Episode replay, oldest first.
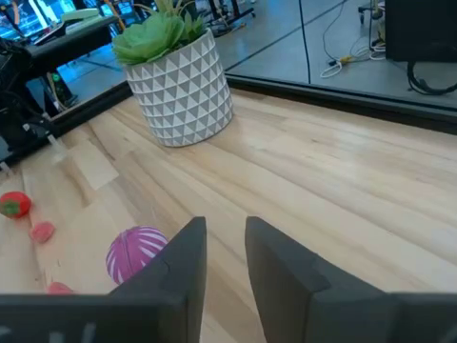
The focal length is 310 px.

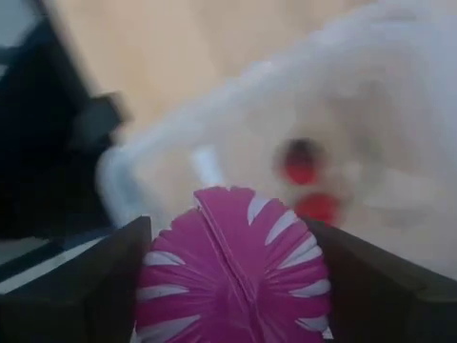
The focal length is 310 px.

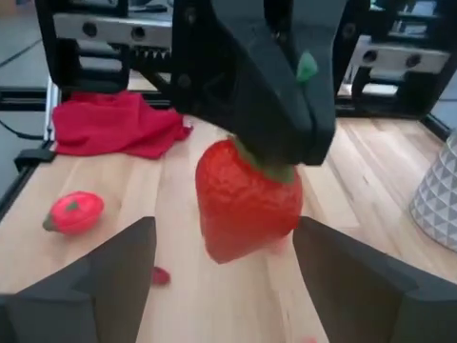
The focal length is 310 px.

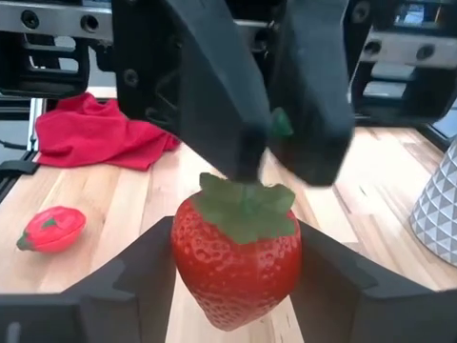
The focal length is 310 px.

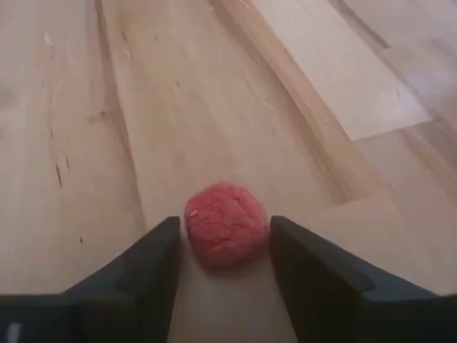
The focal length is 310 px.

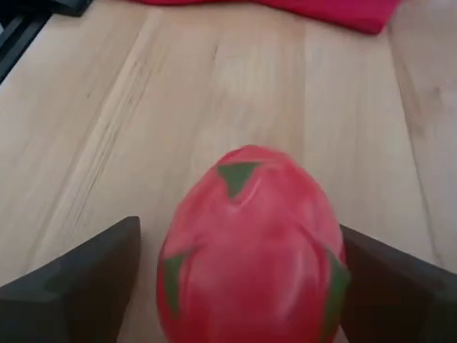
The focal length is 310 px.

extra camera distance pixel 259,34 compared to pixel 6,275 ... 3 inches
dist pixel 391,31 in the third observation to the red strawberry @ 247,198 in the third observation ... 4 inches
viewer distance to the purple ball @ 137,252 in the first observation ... 10 inches
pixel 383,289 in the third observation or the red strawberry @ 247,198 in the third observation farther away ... The red strawberry @ 247,198 in the third observation
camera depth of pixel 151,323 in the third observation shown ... 11 inches
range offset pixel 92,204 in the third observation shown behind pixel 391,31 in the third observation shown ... 9 inches
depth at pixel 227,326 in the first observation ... 8 inches
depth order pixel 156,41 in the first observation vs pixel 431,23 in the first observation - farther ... Pixel 431,23 in the first observation
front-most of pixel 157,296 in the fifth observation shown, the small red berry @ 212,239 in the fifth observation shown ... Pixel 157,296 in the fifth observation shown
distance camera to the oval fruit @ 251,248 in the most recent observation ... 3 inches
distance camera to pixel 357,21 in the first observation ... 122 inches
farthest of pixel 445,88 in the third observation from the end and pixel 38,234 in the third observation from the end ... Pixel 38,234 in the third observation from the end
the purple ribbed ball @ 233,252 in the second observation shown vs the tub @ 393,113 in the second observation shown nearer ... The purple ribbed ball
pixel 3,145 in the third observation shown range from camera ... 74 inches
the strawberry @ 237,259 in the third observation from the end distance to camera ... 3 inches
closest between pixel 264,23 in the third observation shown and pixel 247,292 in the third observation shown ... Pixel 264,23 in the third observation shown
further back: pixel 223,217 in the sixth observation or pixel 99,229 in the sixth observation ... Pixel 99,229 in the sixth observation
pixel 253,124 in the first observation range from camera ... 17 inches
